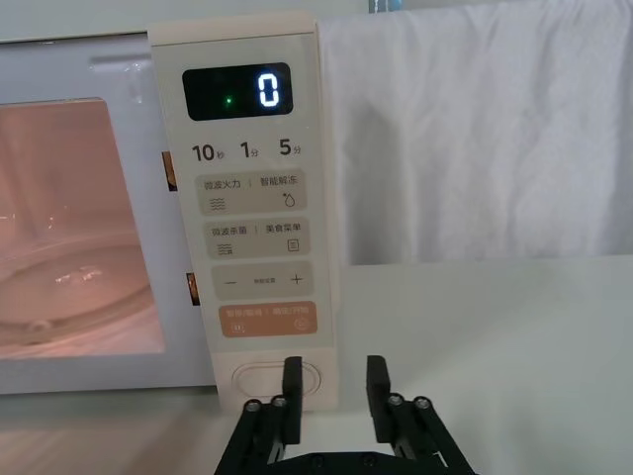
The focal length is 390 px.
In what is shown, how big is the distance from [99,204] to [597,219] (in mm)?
694

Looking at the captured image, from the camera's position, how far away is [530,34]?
1.553 feet

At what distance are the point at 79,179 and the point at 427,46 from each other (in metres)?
0.481

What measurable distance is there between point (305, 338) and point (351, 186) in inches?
13.46

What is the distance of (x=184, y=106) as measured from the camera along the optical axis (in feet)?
0.630

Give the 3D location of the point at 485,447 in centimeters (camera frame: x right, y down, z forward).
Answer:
(10.8, 13.3, 24.7)

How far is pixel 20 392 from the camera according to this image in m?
0.295

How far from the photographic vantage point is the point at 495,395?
28.6 centimetres

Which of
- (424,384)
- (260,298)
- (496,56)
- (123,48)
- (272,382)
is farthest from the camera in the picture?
(496,56)

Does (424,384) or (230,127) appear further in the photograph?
(424,384)

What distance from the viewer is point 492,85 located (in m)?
0.496

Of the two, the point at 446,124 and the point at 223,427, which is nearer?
the point at 223,427

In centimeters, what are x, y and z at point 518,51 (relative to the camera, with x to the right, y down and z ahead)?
(25.3, -23.4, 48.1)

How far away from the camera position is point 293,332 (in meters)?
0.239

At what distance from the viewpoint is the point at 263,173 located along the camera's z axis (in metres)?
0.204

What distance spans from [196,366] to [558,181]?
20.54 inches

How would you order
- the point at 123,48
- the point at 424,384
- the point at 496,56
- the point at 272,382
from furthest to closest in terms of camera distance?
the point at 496,56 → the point at 424,384 → the point at 272,382 → the point at 123,48

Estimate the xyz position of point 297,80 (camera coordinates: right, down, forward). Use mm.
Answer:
(-9, -77, 188)

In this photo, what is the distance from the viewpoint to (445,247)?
0.573m

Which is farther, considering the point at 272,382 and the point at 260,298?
the point at 272,382

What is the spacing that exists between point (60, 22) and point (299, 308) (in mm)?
691

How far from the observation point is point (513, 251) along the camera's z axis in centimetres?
57.2

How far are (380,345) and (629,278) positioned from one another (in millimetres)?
309
